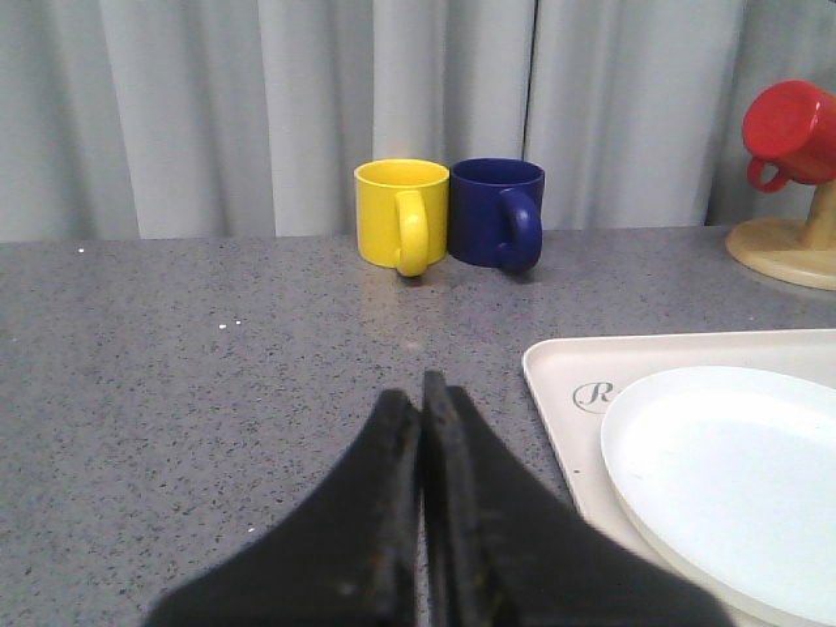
Prompt: In Hebrew reading order, which of the red mug located at x=790, y=120 or the yellow mug located at x=401, y=192 would be read last?
Response: the yellow mug

Prompt: If a tracker's offset is estimated x minus true x (rightward positive), and it put the estimate on the red mug located at x=790, y=120 when the truth was the blue mug located at x=494, y=227, is the offset positive or negative?
Response: positive

